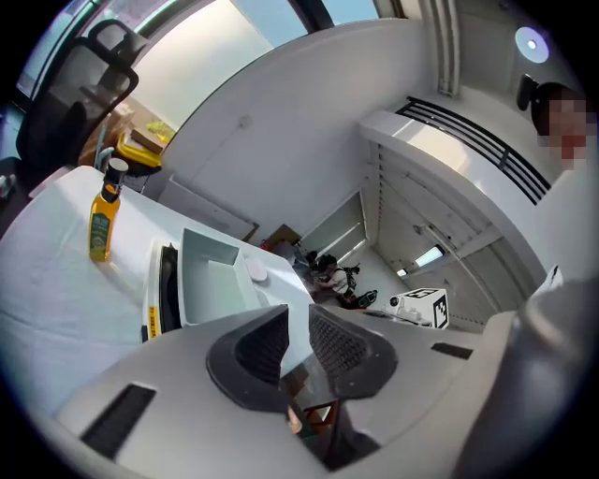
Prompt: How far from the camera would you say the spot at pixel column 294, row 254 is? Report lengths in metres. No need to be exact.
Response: 2.1 metres

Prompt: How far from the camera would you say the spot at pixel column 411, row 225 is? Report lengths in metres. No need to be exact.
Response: 2.5 metres

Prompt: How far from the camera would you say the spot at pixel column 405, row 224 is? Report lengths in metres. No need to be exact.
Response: 2.6 metres

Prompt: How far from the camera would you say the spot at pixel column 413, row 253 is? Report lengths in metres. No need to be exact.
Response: 3.0 metres

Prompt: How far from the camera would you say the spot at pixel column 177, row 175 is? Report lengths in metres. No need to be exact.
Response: 0.9 metres

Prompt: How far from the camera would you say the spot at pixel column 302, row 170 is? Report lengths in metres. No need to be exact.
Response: 1.6 metres

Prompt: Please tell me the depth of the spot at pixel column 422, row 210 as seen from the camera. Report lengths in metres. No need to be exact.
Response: 1.9 metres

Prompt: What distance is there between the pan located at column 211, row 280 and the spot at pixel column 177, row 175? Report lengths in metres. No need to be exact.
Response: 1.3 metres

